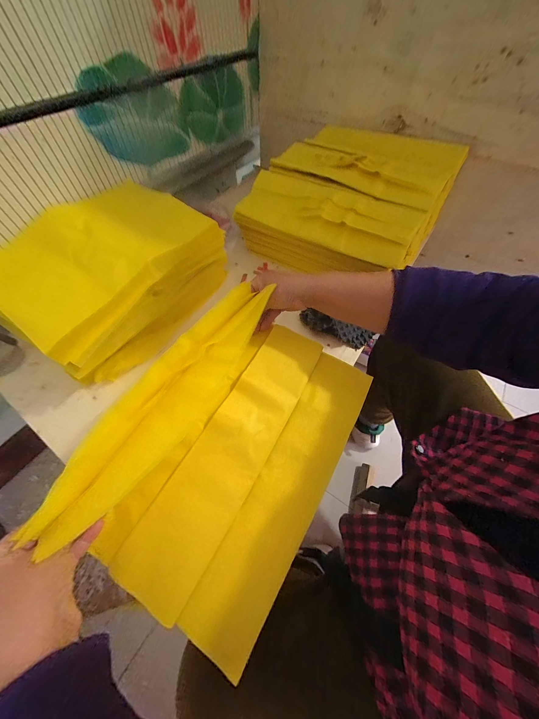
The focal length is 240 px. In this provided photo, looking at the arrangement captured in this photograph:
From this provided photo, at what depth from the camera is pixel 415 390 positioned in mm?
465

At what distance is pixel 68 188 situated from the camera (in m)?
0.469

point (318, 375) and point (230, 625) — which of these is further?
point (318, 375)

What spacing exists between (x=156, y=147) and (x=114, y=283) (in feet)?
1.443

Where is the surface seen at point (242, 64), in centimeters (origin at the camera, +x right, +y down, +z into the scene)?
(-7.4, -80.4, 64.5)

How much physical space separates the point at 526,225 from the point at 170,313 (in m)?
0.920

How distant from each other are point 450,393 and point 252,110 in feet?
3.259

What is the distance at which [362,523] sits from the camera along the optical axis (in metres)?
0.300

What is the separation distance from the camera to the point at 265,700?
0.833 ft

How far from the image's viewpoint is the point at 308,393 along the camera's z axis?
33.8 centimetres

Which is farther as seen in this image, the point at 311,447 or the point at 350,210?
the point at 350,210

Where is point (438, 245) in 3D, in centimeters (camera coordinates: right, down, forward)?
(52.3, -35.3, 73.3)

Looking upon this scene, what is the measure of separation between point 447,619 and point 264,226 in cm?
59.6

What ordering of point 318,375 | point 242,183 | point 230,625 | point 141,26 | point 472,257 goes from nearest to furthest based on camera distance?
point 230,625 < point 318,375 < point 141,26 < point 472,257 < point 242,183

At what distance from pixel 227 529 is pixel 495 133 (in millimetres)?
952

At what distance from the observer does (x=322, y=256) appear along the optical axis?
19.84 inches

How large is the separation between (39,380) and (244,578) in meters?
0.497

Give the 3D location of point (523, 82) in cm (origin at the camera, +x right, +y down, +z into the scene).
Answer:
(51.9, -56.7, 48.4)

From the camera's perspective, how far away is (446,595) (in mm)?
173

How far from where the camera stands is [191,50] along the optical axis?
1.742ft

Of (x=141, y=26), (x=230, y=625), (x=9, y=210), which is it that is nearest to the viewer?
(x=230, y=625)

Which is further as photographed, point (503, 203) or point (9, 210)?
point (503, 203)

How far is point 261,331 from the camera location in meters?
0.392
